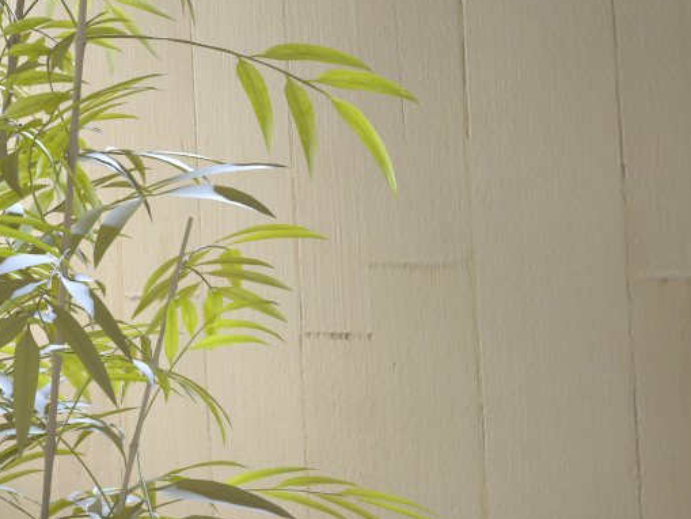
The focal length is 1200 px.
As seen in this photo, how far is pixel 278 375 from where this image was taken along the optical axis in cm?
151

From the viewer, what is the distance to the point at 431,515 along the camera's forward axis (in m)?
1.35

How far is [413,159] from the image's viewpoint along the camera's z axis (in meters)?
1.36

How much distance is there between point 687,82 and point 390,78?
0.36 meters

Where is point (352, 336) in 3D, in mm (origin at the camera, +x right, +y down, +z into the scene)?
(7, 90, 1426)

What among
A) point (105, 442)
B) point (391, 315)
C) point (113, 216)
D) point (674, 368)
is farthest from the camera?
point (105, 442)

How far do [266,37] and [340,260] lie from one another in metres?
0.30

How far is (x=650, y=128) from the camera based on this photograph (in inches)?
45.8

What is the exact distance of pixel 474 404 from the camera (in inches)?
51.6

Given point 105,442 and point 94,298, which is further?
point 105,442

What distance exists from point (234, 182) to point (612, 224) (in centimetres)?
55

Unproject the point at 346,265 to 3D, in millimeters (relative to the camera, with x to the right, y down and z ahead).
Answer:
(1, 7, 1429)

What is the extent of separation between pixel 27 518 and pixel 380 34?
102 centimetres

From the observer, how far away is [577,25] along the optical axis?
121 centimetres

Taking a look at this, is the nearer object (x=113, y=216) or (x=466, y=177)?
(x=113, y=216)

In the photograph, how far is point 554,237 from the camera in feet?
4.06

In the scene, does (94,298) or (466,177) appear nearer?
(94,298)

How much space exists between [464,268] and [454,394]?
139 millimetres

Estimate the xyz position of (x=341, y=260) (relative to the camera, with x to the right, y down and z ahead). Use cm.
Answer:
(-1, 0, 143)

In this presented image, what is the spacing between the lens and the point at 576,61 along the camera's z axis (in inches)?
47.8

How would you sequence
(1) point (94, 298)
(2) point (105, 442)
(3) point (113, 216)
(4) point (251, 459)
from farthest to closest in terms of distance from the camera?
(2) point (105, 442)
(4) point (251, 459)
(1) point (94, 298)
(3) point (113, 216)

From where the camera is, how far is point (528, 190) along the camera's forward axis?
126cm

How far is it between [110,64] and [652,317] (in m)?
0.63
